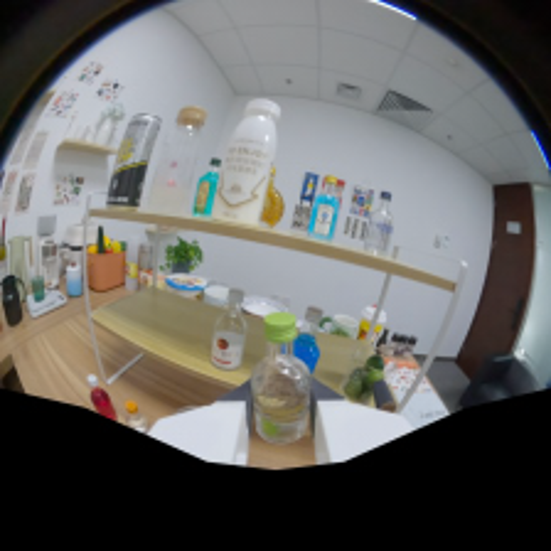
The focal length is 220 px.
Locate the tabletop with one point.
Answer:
(55, 357)

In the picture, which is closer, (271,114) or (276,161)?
(271,114)

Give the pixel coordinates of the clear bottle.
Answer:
(281, 394)

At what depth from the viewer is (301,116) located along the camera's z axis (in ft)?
5.63

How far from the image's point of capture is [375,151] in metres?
1.69

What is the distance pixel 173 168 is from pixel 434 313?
2.62 metres

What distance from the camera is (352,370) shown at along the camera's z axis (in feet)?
0.76

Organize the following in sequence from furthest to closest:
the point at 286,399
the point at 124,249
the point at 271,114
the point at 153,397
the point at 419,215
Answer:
the point at 419,215, the point at 124,249, the point at 153,397, the point at 271,114, the point at 286,399

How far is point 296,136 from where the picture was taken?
177.2 centimetres

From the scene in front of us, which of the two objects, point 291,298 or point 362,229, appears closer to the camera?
point 362,229

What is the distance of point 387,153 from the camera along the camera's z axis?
167.8cm

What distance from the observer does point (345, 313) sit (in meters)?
2.05

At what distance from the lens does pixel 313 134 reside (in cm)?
174.4

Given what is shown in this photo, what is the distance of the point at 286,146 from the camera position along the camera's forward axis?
1806mm

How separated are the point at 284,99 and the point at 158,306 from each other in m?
2.38

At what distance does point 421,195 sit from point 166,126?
236.4 cm

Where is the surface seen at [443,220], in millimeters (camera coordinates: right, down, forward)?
(1810, -613, 1711)

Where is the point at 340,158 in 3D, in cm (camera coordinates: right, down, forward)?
(62.1, -113.3, 176.5)

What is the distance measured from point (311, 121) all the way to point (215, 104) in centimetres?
96.7
